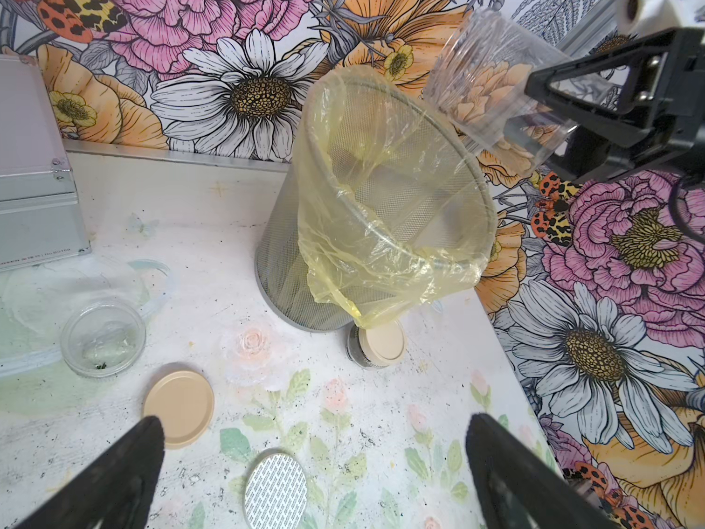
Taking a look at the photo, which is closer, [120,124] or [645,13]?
[645,13]

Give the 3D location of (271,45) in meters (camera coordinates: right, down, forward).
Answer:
(-0.125, -0.313, 0.464)

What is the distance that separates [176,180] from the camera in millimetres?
510

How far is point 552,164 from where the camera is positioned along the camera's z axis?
1.038 feet

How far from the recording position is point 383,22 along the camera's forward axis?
1.646 ft

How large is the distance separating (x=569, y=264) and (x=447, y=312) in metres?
0.27

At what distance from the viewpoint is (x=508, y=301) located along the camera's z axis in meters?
0.82

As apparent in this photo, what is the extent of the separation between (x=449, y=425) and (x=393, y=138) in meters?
0.47

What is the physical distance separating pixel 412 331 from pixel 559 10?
2.040 ft

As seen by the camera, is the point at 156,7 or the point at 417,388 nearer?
the point at 156,7

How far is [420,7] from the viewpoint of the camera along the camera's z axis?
0.51 m

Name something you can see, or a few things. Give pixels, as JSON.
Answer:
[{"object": "clear jar", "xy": [487, 78]}]

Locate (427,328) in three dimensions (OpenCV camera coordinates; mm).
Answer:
(148, 120, 659)

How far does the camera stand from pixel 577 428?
2.368 ft

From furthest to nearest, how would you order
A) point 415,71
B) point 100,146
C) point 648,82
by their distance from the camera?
point 415,71
point 100,146
point 648,82

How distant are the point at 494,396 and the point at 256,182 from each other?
624mm

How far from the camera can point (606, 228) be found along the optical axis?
666 millimetres

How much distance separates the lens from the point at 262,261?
18.65 inches
